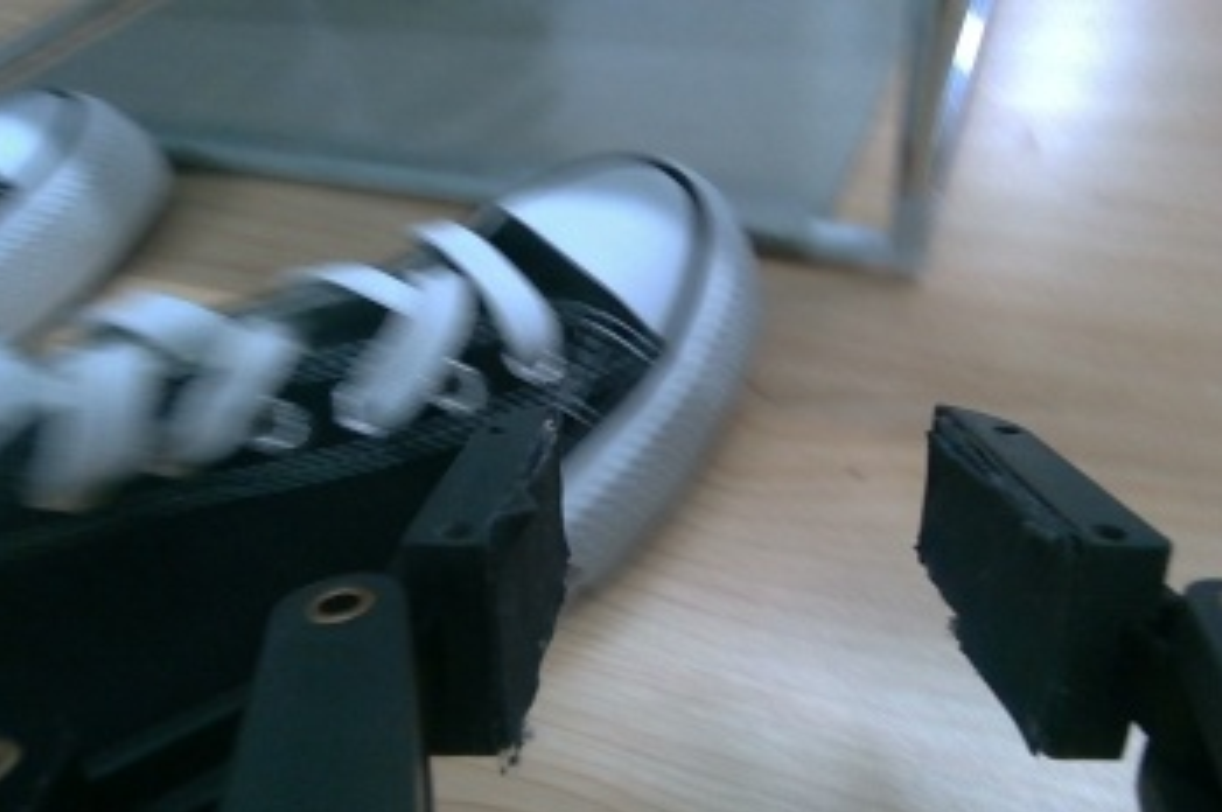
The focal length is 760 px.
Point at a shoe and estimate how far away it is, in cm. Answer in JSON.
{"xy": [54, 173], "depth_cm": 23.7}
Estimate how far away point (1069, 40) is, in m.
0.296
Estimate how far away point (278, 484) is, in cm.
13.3
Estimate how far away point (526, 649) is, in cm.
8.1
